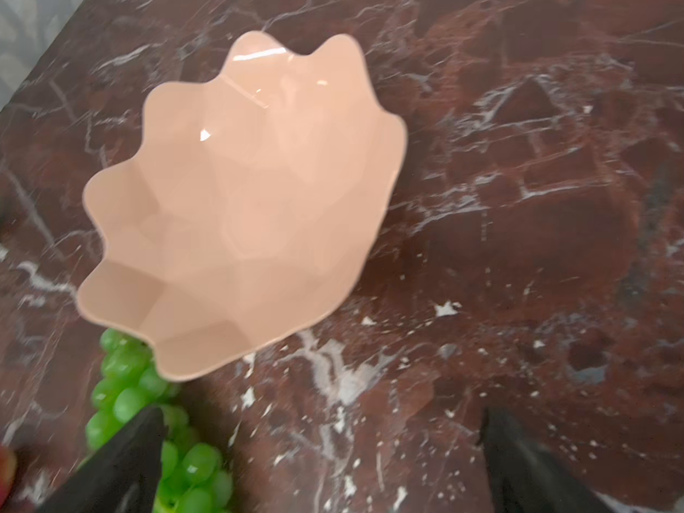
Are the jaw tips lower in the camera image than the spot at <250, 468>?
No.
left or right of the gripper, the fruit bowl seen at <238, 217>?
Left for the fruit bowl seen at <238, 217>.
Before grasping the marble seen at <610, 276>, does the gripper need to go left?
no
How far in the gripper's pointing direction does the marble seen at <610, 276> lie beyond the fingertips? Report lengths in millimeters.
Roughly 109 millimeters.
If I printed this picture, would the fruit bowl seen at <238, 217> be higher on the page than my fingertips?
Yes.
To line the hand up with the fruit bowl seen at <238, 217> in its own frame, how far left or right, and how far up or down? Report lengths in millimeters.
Shift 65 millimeters left and 59 millimeters down.
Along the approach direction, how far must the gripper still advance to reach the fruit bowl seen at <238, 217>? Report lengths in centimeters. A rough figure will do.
Approx. 22 centimeters.
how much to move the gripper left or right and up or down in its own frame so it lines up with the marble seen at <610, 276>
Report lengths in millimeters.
You'd move 169 millimeters right and 38 millimeters down.
